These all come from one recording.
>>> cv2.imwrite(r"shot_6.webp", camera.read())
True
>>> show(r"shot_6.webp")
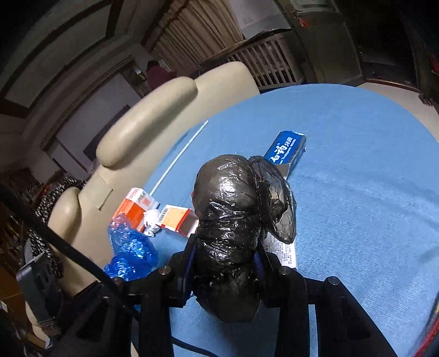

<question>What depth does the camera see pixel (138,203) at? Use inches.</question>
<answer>16</answer>
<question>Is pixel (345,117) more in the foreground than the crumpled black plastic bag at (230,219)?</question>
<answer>no</answer>
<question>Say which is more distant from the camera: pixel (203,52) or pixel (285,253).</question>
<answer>pixel (203,52)</answer>
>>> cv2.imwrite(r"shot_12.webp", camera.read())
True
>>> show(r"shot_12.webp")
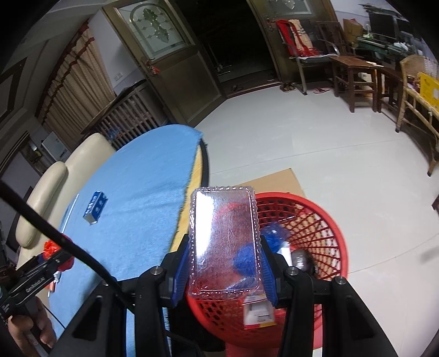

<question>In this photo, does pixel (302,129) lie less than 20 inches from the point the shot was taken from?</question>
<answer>no</answer>
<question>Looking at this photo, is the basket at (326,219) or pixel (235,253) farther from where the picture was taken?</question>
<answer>basket at (326,219)</answer>
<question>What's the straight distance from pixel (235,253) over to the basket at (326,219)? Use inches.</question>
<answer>7</answer>
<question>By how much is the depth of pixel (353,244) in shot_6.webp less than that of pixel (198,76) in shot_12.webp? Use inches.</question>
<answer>65</answer>
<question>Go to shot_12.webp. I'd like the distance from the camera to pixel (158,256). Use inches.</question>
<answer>9</answer>
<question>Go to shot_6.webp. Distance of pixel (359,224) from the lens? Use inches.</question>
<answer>6</answer>
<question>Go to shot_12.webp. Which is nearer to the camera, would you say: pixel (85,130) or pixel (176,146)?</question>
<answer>pixel (176,146)</answer>
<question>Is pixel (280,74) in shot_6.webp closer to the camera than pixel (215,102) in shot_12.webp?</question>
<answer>yes</answer>
